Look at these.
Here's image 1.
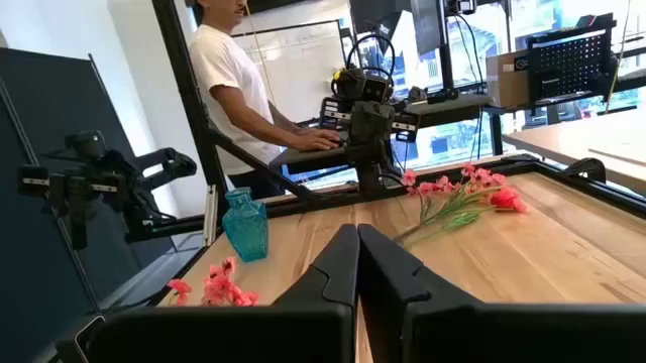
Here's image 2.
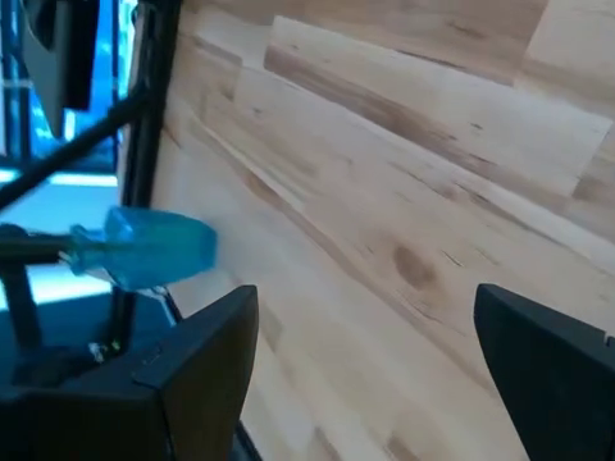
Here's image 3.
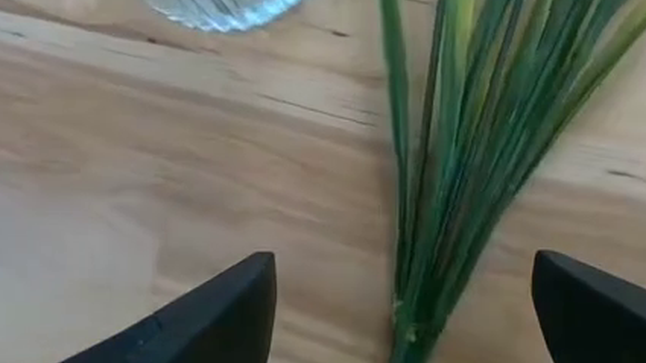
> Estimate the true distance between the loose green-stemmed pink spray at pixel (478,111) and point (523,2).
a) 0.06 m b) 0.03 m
b) 0.03 m
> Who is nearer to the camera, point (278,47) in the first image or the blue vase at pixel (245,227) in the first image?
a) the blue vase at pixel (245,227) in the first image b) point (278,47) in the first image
a) the blue vase at pixel (245,227) in the first image
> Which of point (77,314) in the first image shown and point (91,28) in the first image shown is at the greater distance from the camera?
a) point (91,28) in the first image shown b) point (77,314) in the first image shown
a) point (91,28) in the first image shown
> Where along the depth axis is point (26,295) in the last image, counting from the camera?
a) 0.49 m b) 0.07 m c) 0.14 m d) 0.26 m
c) 0.14 m
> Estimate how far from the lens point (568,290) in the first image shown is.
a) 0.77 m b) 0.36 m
b) 0.36 m
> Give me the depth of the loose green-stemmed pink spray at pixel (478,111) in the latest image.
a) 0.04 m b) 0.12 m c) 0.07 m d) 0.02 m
b) 0.12 m
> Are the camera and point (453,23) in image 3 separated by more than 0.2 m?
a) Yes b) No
b) No
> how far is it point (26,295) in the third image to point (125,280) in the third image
0.03 m
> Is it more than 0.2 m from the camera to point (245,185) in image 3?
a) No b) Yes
a) No
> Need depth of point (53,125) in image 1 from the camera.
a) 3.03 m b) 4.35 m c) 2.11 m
c) 2.11 m
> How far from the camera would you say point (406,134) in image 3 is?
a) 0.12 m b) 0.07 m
a) 0.12 m
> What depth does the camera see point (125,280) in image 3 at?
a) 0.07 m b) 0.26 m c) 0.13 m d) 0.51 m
c) 0.13 m
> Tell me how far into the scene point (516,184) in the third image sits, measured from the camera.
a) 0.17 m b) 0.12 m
b) 0.12 m
